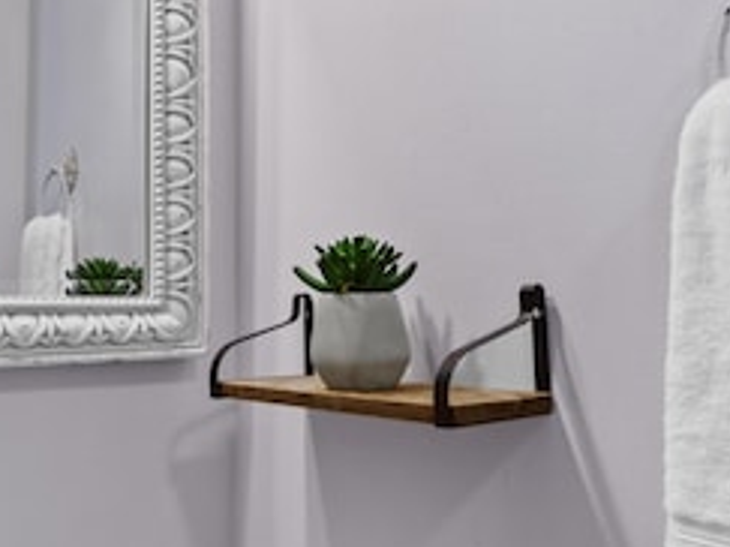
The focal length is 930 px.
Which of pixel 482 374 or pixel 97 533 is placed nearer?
pixel 482 374

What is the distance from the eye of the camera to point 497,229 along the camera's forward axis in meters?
0.94

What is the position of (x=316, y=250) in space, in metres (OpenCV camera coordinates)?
(-0.06, -0.02, 1.10)

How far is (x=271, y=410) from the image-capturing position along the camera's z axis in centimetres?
121

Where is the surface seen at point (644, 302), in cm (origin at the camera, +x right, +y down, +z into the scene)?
(24, 3, 82)

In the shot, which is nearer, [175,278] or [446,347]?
[446,347]

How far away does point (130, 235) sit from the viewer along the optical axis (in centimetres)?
118

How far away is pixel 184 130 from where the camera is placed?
121cm

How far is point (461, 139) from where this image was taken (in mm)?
981

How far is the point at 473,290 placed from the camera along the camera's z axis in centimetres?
96

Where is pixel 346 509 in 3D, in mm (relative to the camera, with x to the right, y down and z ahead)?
(-22, 281, 1096)

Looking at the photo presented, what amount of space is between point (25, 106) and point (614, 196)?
2.28 ft

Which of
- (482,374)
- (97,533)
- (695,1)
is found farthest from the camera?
(97,533)

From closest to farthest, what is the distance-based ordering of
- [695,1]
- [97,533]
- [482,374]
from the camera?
[695,1] < [482,374] < [97,533]

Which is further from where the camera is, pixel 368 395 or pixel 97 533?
pixel 97 533

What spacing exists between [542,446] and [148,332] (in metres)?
0.53

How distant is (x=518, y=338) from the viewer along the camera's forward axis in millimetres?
923

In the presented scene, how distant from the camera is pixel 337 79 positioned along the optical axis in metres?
1.13

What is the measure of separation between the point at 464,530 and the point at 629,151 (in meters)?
0.42

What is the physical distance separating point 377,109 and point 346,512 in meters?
0.47

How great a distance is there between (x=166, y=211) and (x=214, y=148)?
4.8 inches

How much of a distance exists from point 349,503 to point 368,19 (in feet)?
1.85

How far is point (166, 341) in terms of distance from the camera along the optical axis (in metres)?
1.19
